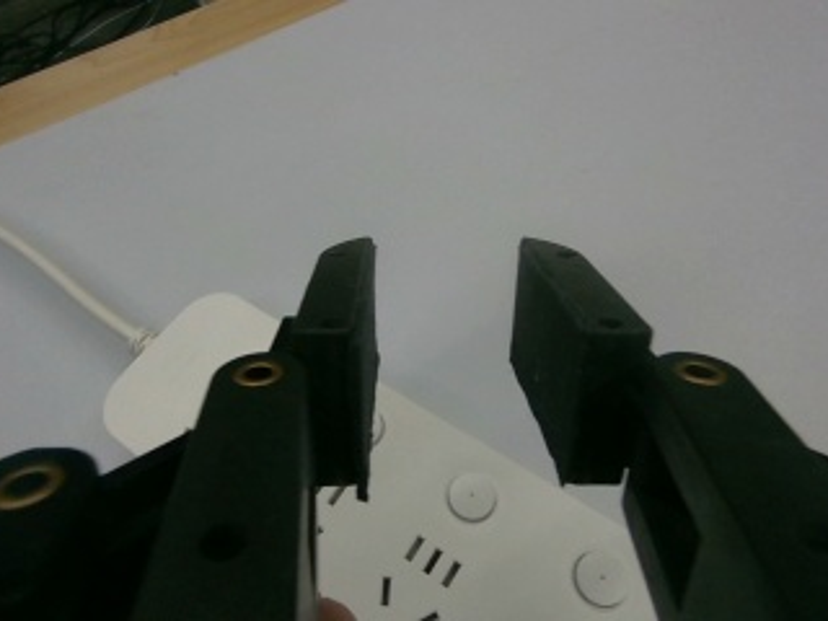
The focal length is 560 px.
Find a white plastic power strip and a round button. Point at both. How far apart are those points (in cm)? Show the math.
White plastic power strip: at (469, 544), depth: about 16.7 cm
Round button: at (472, 492), depth: about 17.3 cm
Gap across the image: about 1.3 cm
Depth gap = 17.3 - 16.7 = 0.6 cm
Total distance = sqrt(gap across the image^2 + depth gap^2) = sqrt(1.3^2 + 0.6^2) = 1.4 cm
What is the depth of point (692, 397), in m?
0.07
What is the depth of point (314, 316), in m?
0.08
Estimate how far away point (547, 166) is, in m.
0.28
